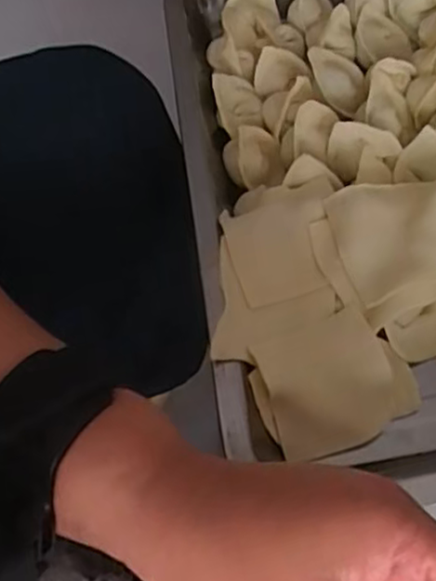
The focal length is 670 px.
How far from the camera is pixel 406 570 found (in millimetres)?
197

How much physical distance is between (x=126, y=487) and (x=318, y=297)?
5.79 inches

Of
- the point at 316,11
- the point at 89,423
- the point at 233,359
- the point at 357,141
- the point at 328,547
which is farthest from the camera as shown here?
the point at 316,11

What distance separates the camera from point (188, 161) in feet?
1.237

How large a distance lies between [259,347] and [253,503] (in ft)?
0.375

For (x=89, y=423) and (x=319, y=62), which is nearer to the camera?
(x=89, y=423)

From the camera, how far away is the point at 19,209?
0.373 meters

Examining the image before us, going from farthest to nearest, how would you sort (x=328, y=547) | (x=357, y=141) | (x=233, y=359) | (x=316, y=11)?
(x=316, y=11), (x=357, y=141), (x=233, y=359), (x=328, y=547)

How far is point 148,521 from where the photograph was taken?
21.0 cm

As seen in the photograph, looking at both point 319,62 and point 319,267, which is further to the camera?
point 319,62

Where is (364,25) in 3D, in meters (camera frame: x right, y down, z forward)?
(0.095, -0.172, 0.413)

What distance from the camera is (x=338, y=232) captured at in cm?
33.6

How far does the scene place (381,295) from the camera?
0.322m

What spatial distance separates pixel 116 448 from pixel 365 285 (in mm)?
157

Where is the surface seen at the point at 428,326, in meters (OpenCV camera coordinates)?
(0.107, 0.018, 0.337)

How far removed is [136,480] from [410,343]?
0.559 ft

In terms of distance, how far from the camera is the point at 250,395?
312 mm

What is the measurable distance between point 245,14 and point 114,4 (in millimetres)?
733

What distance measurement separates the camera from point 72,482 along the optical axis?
225mm

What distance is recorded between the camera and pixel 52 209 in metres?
0.373

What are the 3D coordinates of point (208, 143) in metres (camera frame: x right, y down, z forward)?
(-0.006, -0.088, 0.392)

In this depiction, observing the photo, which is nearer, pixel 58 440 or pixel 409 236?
pixel 58 440

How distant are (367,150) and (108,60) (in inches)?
6.14
